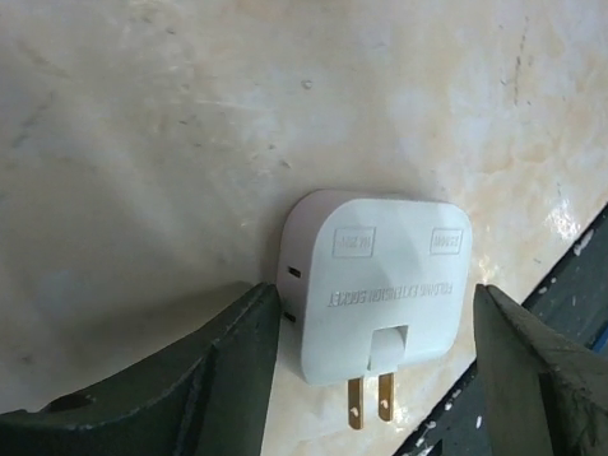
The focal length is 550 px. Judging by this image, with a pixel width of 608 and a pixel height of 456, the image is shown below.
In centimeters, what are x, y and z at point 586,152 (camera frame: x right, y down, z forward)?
(12.9, -3.5, 23.7)

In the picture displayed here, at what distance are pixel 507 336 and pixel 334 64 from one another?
9.0cm

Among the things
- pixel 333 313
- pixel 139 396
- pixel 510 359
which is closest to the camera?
pixel 139 396

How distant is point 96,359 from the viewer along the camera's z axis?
0.136 meters

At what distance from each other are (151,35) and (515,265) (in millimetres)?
166

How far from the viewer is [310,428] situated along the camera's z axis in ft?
0.580

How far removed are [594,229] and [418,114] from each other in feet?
0.443

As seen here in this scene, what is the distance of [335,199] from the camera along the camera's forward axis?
153 mm

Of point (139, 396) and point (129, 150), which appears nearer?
point (139, 396)

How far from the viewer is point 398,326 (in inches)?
6.59

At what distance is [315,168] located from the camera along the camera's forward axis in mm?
159

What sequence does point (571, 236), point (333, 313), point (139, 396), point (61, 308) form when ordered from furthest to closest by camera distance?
point (571, 236) → point (333, 313) → point (61, 308) → point (139, 396)

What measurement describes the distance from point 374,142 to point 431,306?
0.181ft

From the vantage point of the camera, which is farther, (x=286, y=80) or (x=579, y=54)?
(x=579, y=54)

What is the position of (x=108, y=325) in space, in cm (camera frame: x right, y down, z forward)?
(-4.5, 2.3, 13.6)

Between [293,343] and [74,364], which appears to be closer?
[74,364]

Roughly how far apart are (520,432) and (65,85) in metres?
0.115

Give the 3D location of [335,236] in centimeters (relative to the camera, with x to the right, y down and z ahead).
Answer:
(0.9, 0.2, 14.8)

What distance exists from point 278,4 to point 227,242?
0.063m

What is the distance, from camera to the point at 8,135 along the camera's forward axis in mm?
117

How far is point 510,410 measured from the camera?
10.6 cm

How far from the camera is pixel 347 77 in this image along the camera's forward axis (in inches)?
6.24

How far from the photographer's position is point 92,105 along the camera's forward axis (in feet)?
0.408
